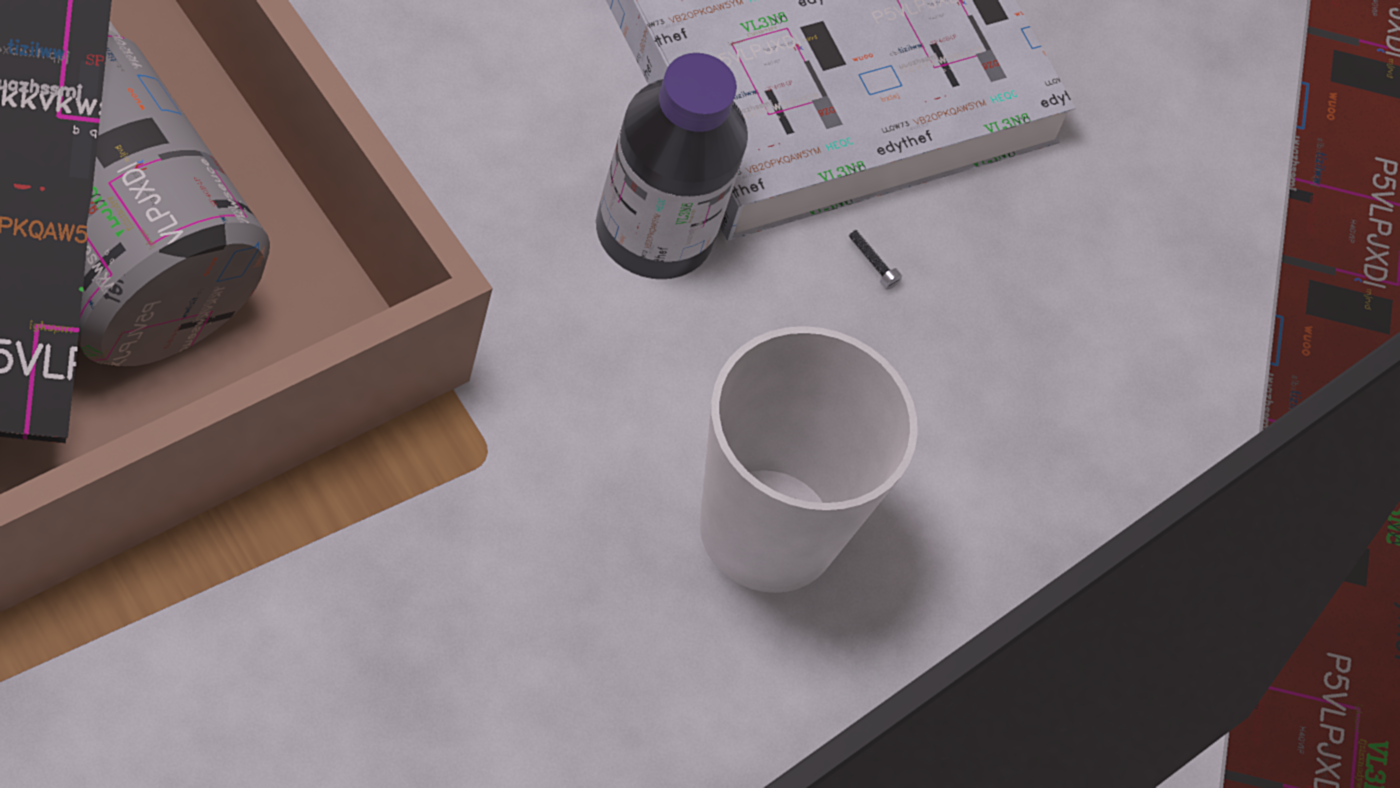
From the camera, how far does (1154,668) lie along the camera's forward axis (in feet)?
4.077

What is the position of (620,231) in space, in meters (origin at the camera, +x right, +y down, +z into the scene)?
(-0.034, -0.069, 1.637)

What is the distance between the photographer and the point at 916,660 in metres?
1.586

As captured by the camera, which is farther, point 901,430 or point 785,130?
point 785,130

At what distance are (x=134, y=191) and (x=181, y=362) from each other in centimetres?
9.4

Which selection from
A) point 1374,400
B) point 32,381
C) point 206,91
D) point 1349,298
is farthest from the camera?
point 1349,298

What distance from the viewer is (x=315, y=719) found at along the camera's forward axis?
5.006ft

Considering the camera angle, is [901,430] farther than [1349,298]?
No

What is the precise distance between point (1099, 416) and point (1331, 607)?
0.928 meters

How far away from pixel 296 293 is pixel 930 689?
2.056ft

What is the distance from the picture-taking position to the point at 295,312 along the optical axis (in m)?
1.612

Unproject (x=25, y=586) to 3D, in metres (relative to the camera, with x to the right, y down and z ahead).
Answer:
(-0.264, 0.075, 1.518)

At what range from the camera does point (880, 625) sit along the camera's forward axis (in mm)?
1591

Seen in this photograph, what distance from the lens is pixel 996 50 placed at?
171.3cm

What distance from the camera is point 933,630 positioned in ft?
5.231

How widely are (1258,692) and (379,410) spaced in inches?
15.09

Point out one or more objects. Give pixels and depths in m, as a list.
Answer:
- bottle (673,170): 1.587 m
- bolt (876,261): 1.672 m

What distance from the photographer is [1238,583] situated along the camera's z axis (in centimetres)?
122.7
